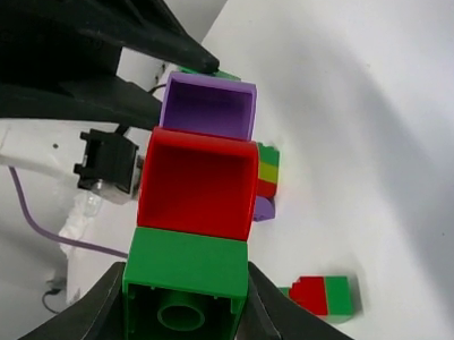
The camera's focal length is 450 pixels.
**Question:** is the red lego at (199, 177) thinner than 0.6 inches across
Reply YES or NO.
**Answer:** NO

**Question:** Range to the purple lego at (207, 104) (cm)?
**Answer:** about 14.7 centimeters

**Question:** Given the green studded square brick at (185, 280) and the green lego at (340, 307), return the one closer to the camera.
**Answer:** the green studded square brick

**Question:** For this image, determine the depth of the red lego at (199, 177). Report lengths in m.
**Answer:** about 0.127 meters

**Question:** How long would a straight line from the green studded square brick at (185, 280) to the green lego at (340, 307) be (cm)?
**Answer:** about 26.8 centimeters

